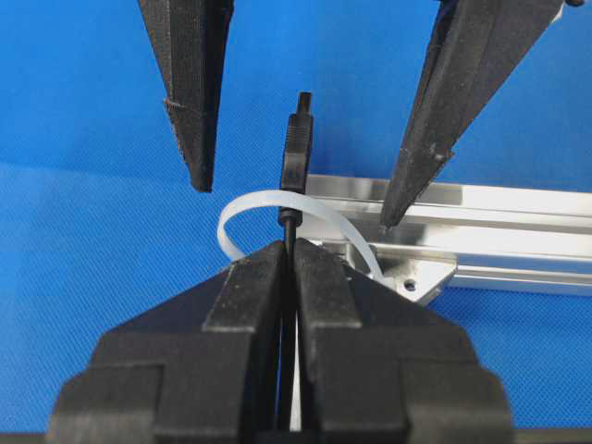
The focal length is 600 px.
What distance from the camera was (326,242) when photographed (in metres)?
0.205

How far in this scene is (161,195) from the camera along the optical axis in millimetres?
252

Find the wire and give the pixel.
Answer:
(296, 153)

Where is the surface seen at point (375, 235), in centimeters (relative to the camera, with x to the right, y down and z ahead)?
(2.9, 0.2, 20.7)

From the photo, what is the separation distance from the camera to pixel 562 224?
210mm

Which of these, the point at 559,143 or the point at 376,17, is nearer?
the point at 559,143

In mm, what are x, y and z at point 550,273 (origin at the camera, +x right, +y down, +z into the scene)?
(92, 15, 214)

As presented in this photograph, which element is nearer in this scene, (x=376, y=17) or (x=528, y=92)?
(x=528, y=92)

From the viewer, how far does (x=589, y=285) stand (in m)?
0.217

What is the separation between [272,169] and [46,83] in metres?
0.119

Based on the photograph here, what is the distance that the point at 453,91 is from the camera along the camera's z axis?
124mm

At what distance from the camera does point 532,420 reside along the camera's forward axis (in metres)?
0.205

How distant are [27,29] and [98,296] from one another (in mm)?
160

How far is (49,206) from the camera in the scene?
0.248 meters

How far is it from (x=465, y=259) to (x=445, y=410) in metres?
0.144

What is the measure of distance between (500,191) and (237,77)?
138 mm

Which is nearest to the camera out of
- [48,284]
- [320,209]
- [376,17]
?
[320,209]

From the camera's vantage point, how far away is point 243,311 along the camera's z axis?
0.097 m
